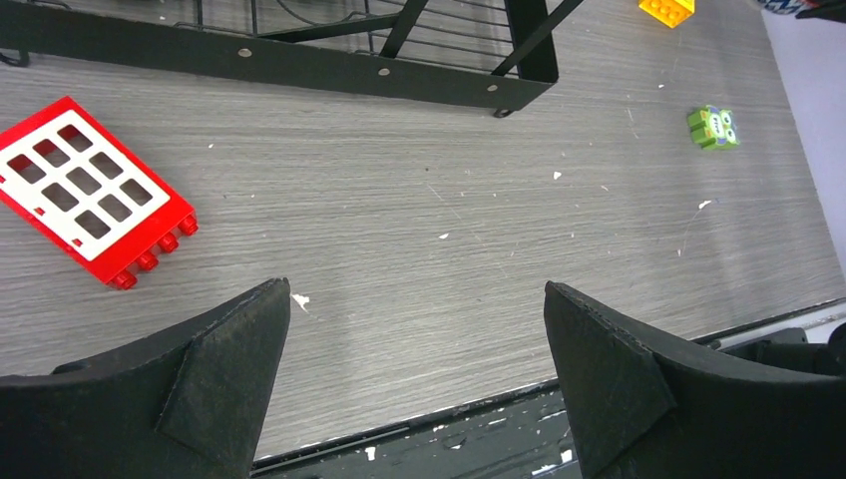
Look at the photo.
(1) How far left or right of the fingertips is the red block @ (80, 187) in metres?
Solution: 0.194 left
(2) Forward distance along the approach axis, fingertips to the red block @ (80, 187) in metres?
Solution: 0.099
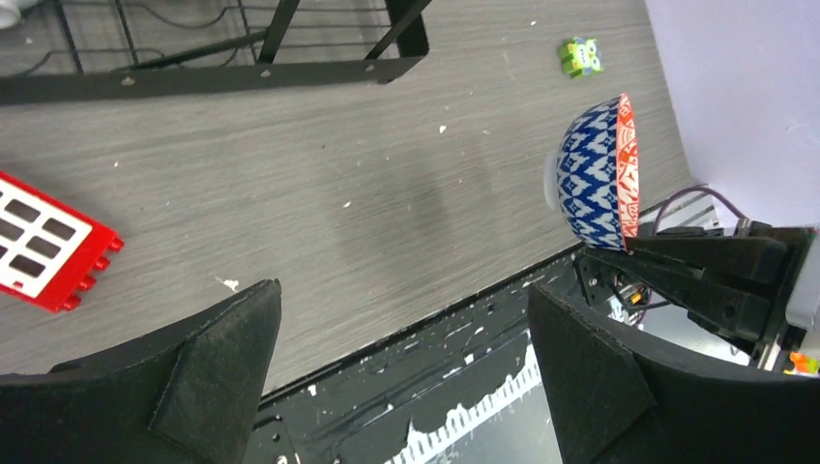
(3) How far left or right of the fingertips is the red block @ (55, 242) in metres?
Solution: 0.231 left
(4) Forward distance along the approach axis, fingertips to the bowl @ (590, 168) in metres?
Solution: 0.122
